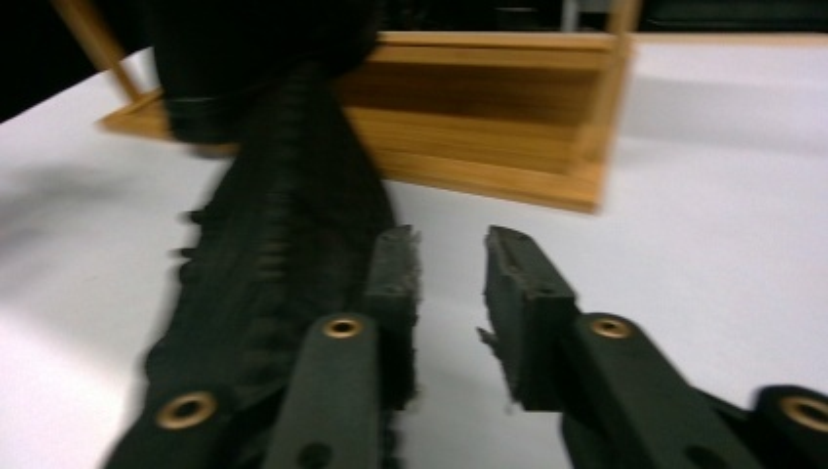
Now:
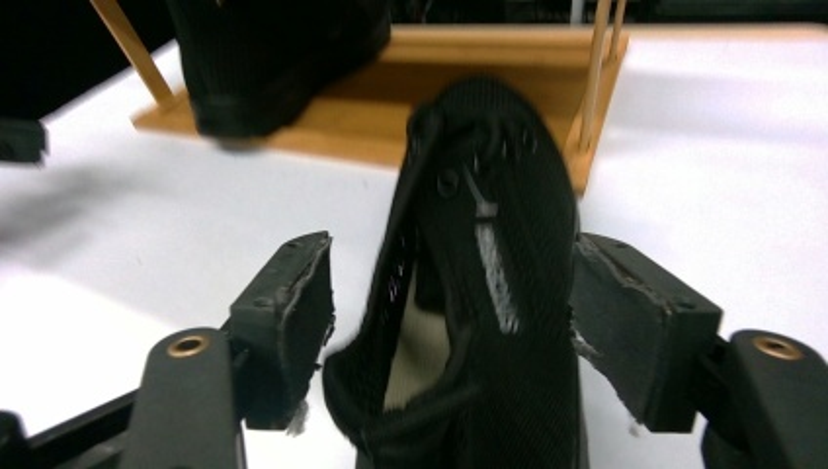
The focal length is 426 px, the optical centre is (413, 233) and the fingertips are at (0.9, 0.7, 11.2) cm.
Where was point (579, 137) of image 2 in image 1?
[584, 147]
